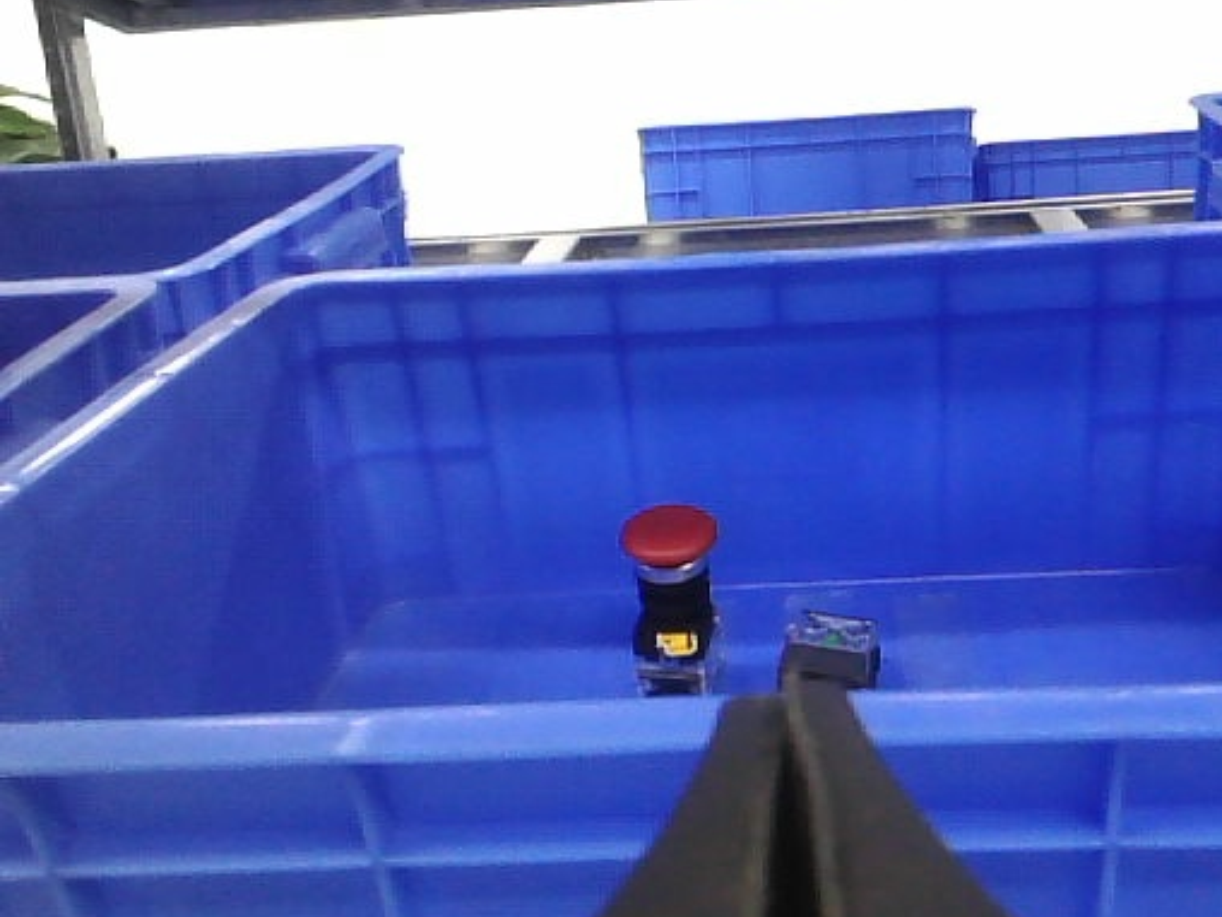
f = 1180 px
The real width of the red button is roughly 4 centimeters.
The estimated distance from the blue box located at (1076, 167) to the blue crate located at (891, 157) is 46 centimeters.
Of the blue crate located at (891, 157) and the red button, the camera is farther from the blue crate.
